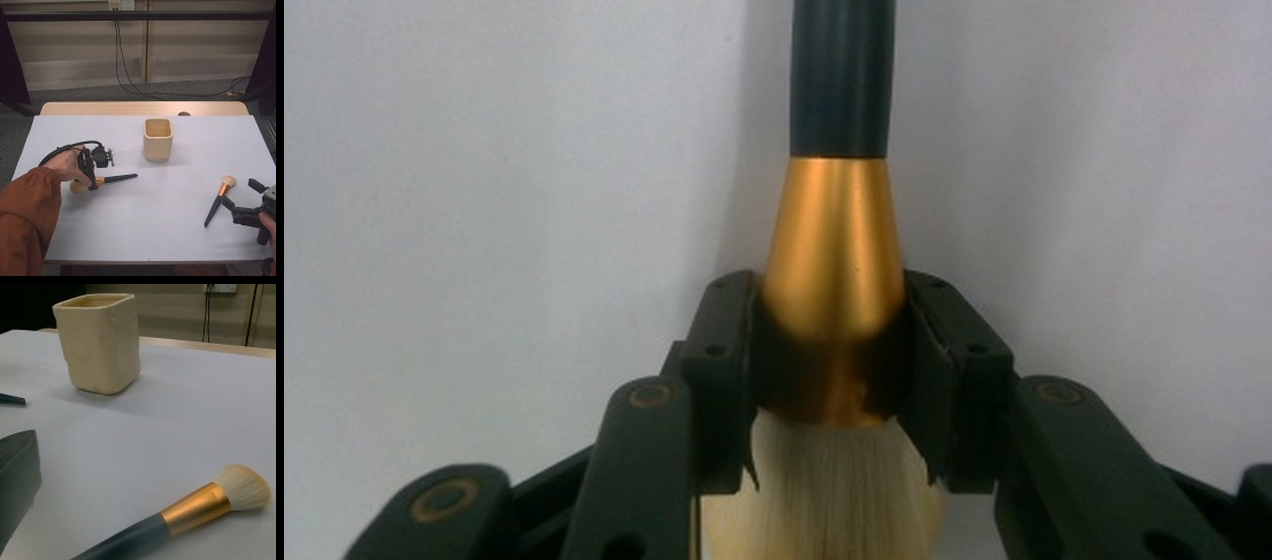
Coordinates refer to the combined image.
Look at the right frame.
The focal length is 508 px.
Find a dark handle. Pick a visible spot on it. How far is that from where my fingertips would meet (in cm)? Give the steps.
Where the fingertips would meet: at (821, 313), depth ~ 11.4 cm
Dark handle: at (844, 71), depth ~ 7.2 cm
Forward = object depth - fingertip depth = 7.2 - 11.4 = -4.2 cm
Right of the fingertips ~ 0.0 cm
Down from the fingertips ~ -3.7 cm
Total distance = sqrt(forward**2 + right**2 + down**2) = sqrt((-4.2)**2 + 0.0**2 + (-3.7)**2) = 5.6 cm
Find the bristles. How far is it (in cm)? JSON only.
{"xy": [825, 495], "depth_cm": 8.0}
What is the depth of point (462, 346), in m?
0.108
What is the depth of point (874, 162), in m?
0.077
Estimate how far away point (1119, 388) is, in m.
0.116
